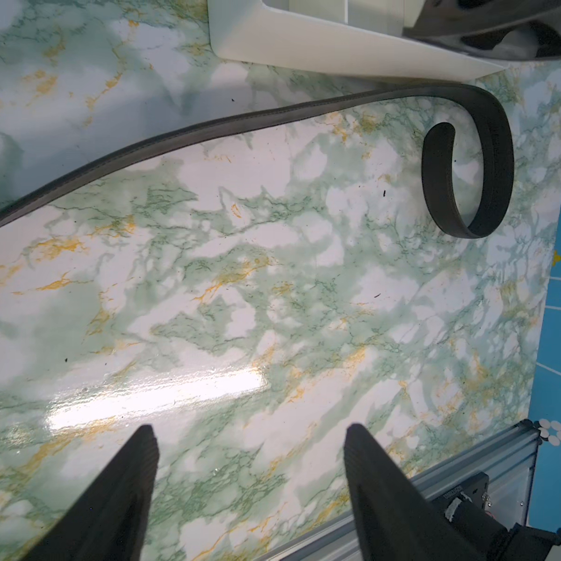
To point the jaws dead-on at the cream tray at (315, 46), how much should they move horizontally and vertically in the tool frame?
Shift 5.1 cm to the right and 11.6 cm up.
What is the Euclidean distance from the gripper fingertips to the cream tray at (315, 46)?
About 24.1 cm straight-line.
